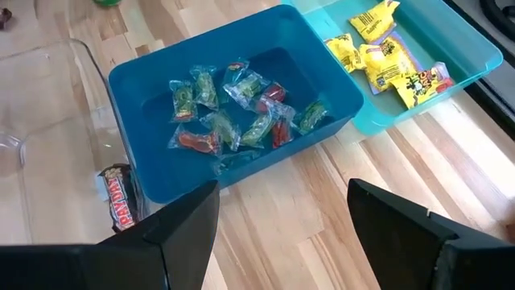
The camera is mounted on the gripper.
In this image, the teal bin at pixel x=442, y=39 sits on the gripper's right.
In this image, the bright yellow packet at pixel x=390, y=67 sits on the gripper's right.
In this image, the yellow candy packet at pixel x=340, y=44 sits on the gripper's right.
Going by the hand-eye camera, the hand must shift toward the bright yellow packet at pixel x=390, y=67 up.
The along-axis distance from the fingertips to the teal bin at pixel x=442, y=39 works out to 308mm.
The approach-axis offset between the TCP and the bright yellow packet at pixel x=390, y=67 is 284mm.
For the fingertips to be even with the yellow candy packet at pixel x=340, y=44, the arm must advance 316mm.
